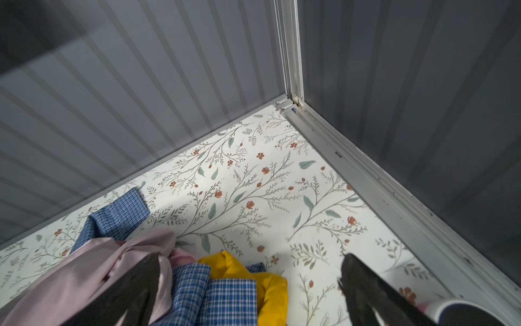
Operator: Is a left pan the correct fix for the blue checked fabric at 114,221 being off-centre? Format: JSON
Robot: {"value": "yes"}
Operator: Mirror this picture across its horizontal midline: is the blue checked fabric at 114,221 now left or right of centre? Format: JSON
Robot: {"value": "left"}
